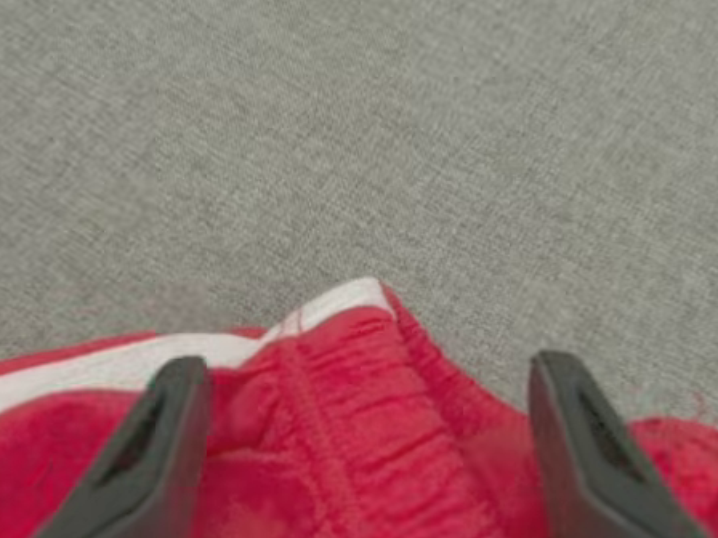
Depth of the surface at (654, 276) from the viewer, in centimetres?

16.7 cm

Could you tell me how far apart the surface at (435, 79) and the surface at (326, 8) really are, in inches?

1.3 in

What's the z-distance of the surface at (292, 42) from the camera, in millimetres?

193 mm

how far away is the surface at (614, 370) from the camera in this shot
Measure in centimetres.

15.7 cm

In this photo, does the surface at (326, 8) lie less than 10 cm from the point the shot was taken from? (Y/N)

N

